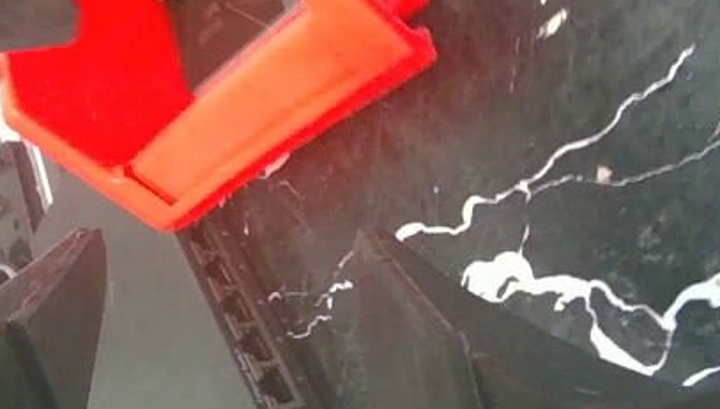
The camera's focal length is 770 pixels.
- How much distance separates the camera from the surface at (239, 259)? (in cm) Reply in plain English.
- In this image, the depth of the surface at (239, 259) is roughly 26.6 cm.
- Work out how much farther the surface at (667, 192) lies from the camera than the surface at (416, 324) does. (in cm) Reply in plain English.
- The surface at (667, 192) is farther from the camera than the surface at (416, 324) by 7.0 cm.
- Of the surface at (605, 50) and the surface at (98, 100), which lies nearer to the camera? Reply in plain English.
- Of the surface at (605, 50) and the surface at (98, 100), nearest the camera position is the surface at (605, 50).
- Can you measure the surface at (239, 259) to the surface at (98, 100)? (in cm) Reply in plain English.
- The surface at (98, 100) lies at a distance from the surface at (239, 259) of about 7.3 cm.
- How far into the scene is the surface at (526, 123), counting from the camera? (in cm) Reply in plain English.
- The surface at (526, 123) appears at a camera distance of 19.2 cm.
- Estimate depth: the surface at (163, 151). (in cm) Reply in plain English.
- From the lens, the surface at (163, 151) is about 22.2 cm away.
